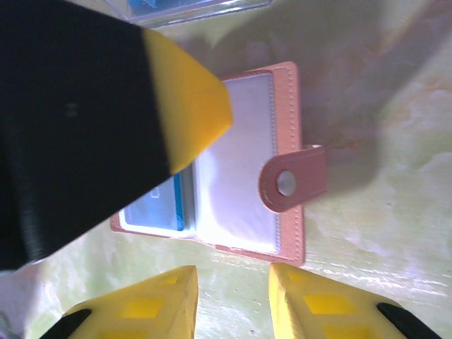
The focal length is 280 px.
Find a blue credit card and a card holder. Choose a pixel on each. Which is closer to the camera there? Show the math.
Blue credit card: pixel (159, 210), depth ≈ 18.8 cm
Card holder: pixel (237, 167), depth ≈ 15.9 cm
Comparison: 15.9 < 18.8
Closer: card holder
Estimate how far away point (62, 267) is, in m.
0.28
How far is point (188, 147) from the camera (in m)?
0.07
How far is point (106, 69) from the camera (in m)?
0.06
